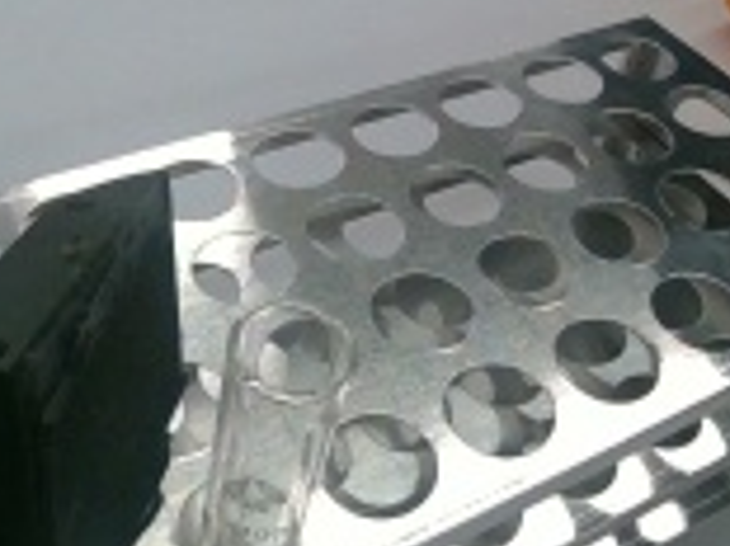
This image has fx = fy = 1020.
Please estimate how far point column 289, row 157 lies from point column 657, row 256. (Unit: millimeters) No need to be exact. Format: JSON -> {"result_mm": 75}
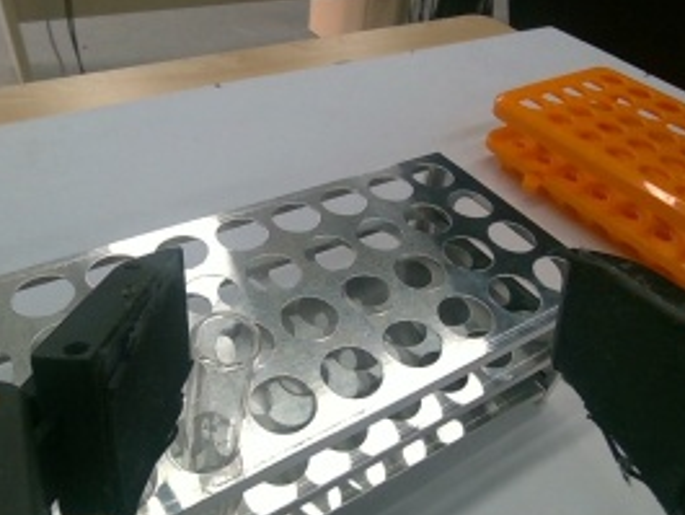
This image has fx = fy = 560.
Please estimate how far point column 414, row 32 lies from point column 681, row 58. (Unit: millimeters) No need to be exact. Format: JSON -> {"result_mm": 729}
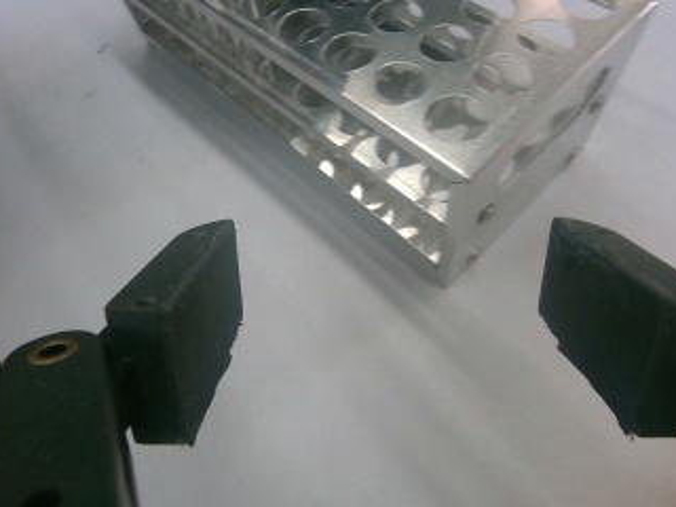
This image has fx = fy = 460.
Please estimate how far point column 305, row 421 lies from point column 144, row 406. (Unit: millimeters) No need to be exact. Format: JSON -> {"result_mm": 103}
